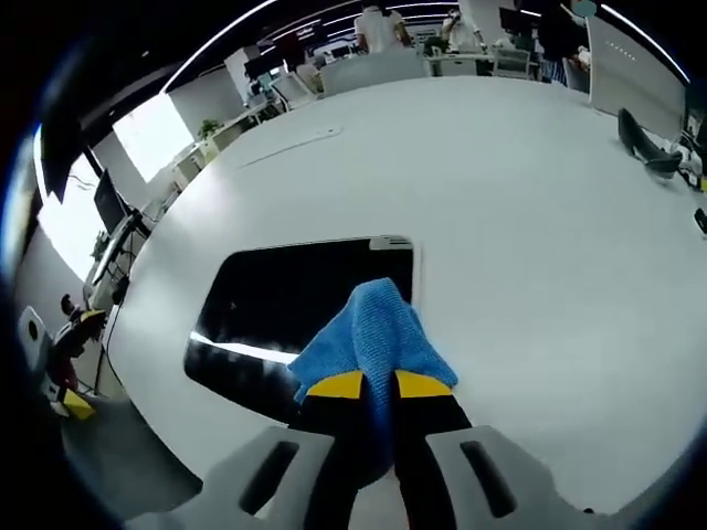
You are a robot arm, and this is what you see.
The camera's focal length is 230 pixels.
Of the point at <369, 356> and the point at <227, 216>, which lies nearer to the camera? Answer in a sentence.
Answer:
The point at <369, 356> is in front.
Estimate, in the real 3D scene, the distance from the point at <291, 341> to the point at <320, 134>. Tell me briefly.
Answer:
18.7 inches or so.
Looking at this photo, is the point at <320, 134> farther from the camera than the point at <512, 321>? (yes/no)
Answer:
Yes
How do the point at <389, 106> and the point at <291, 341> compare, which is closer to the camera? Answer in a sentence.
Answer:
That's the point at <291, 341>.
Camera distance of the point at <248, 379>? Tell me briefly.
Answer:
6.0 inches or so.
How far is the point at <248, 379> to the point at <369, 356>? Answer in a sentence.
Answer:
The distance is about 4.6 inches.
